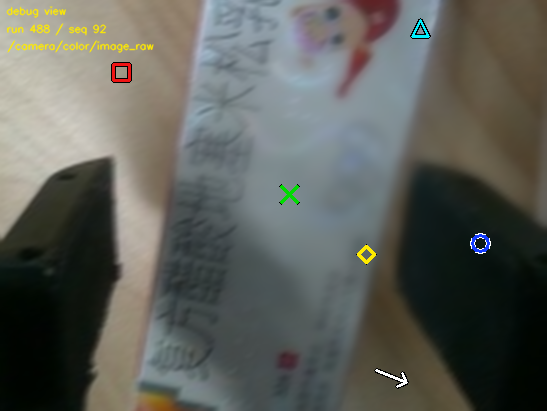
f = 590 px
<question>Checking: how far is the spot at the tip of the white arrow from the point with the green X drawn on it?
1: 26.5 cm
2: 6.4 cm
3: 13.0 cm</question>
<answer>2</answer>
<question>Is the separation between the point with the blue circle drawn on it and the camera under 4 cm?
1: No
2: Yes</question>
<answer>1</answer>
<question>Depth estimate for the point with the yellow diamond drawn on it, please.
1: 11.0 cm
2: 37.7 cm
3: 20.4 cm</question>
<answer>1</answer>
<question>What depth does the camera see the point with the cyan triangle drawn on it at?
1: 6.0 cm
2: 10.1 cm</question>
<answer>2</answer>
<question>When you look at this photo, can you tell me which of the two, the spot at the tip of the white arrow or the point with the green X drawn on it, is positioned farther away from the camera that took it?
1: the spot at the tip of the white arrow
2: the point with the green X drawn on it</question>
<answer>1</answer>
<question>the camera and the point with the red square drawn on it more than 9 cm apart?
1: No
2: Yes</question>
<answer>2</answer>
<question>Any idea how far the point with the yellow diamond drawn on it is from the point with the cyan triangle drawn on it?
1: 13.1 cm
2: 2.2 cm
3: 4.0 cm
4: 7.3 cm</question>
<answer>3</answer>
